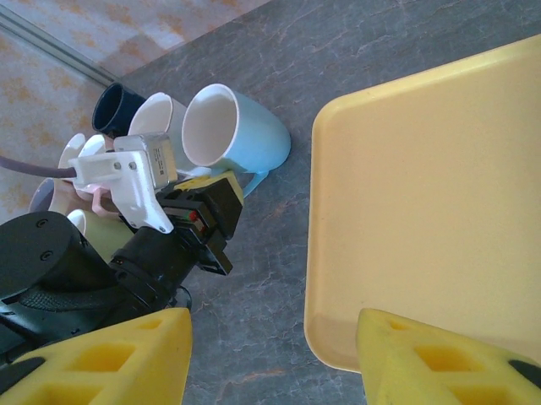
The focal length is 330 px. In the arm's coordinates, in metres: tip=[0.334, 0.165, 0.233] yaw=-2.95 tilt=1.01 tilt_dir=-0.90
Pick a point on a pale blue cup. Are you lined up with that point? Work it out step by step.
Pale blue cup: pixel (224, 114)
Going straight down, the gripper lands at: (438, 331)
Error right in the picture ≈ -0.157 m
Error up in the picture ≈ 0.217 m
Picture right, in the arm's axes = (cos(yaw), sin(yaw)) = (cos(-2.95), sin(-2.95)) = (-0.982, -0.190)
Picture up, in the arm's axes = (-sin(yaw), cos(yaw)) = (0.190, -0.982)
Move = error right × picture right + error up × picture up = -0.157 × (-0.982, -0.190) + 0.217 × (0.190, -0.982) = (0.195, -0.183) m
Target = tip + move = (0.334, 0.165) + (0.195, -0.183) = (0.529, -0.018) m
Length of the move = √(0.195² + (-0.183)²) = 0.267 m
Lined up (within 0.02 m)? 0.267 ≥ 0.02, so no
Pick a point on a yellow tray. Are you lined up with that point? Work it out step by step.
Yellow tray: pixel (425, 194)
Going straight down, the gripper lands at: (438, 331)
Error right in the picture ≈ 0.010 m (as if seen from straight overhead; perspective puts the point's pixel left of the landing spot)
Error up in the picture ≈ 0.112 m
Picture right, in the arm's axes = (cos(yaw), sin(yaw)) = (cos(-2.95), sin(-2.95)) = (-0.982, -0.190)
Picture up, in the arm's axes = (-sin(yaw), cos(yaw)) = (0.190, -0.982)
Move = error right × picture right + error up × picture up = 0.010 × (-0.982, -0.190) + 0.112 × (0.190, -0.982) = (0.011, -0.112) m
Target = tip + move = (0.334, 0.165) + (0.011, -0.112) = (0.345, 0.053) m
Length of the move = √(0.011² + (-0.112)²) = 0.113 m
Lined up (within 0.02 m)? 0.113 ≥ 0.02, so no
